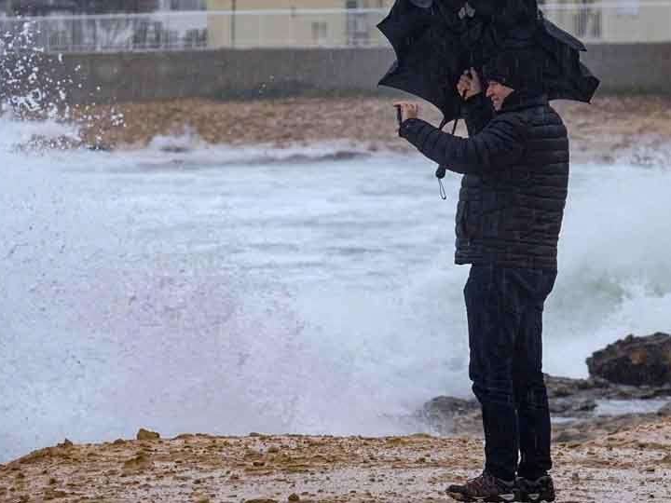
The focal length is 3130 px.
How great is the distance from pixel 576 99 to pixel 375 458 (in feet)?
9.69

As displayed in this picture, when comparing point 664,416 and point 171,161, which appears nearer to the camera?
point 664,416

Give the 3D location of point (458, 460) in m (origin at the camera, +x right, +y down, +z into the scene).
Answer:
(0.49, 0.83, 12.40)

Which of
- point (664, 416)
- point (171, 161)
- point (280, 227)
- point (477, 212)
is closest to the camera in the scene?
point (477, 212)

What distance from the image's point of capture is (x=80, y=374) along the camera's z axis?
18.7 metres

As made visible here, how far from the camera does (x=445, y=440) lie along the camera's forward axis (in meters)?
14.0

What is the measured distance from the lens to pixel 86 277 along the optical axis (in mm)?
22564

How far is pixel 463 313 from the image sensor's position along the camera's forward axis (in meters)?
28.8

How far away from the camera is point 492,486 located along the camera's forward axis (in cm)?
1004

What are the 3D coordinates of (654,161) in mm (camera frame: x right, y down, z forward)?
(7770, -2189, 76377)

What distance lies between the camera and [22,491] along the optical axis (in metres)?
11.4

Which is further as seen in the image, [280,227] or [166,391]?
[280,227]

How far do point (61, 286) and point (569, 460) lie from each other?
9.83 metres

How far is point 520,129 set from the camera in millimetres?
9481

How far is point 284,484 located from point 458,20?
212 centimetres

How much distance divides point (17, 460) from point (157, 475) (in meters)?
1.71

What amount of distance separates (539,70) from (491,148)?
0.39m

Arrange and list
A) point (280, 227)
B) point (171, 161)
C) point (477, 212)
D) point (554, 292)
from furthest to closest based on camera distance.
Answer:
point (171, 161) → point (280, 227) → point (554, 292) → point (477, 212)

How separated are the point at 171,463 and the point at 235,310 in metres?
9.98

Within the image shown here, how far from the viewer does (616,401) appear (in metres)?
19.8

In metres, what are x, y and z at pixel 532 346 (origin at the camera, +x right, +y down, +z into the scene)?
(0.62, 0.30, 9.84)

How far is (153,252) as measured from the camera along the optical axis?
27150 mm

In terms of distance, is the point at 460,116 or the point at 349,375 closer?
the point at 460,116
